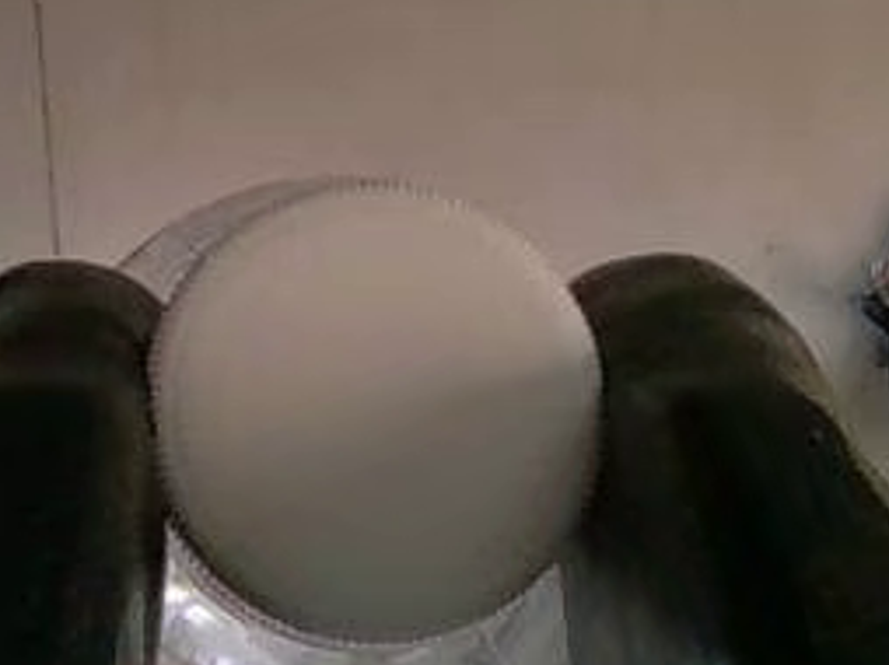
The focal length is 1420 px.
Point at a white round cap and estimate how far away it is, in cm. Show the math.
Location: (372, 362)
Endpoints: (376, 187), (376, 638)
Apparent size = 638 - 187 = 451 px
Actual size ~ 2.7 cm
Distance = focal length * actual size / apparent size = 1420 * 2.7 / 451 = 8.5 cm
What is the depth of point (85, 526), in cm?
7.0
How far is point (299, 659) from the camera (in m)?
0.105
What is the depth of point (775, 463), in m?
0.071
